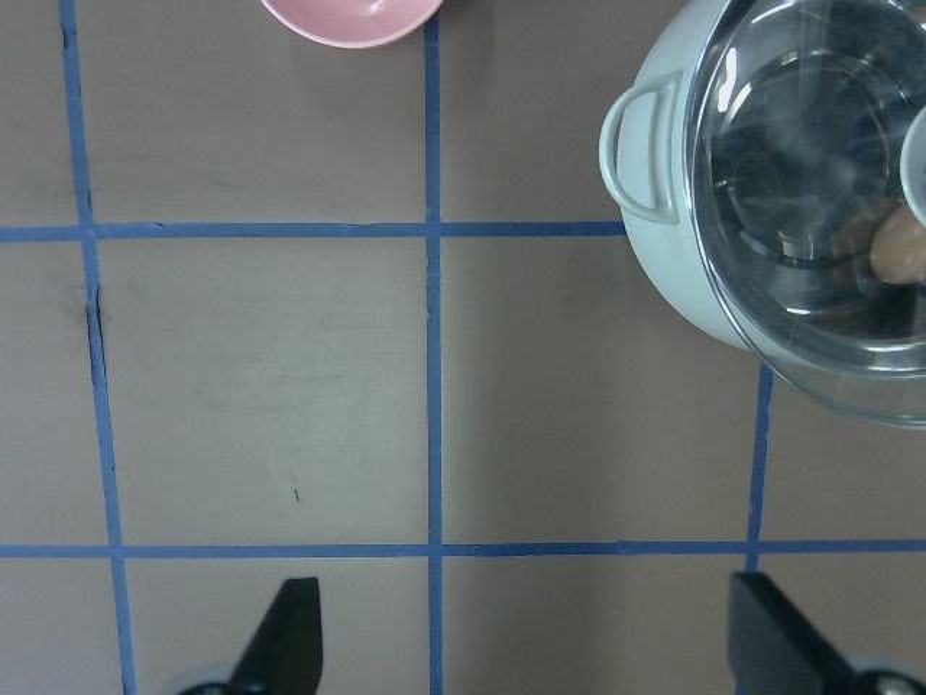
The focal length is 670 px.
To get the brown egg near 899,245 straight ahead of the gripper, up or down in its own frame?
up
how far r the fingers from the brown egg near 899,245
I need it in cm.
approx. 36.3 cm
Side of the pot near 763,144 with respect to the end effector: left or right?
right
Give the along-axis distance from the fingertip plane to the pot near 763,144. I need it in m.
approx. 0.273 m
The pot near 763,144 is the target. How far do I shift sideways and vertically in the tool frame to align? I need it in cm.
17.2 cm right, 15.8 cm up
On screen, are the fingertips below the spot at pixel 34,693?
no
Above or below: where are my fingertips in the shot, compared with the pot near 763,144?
below
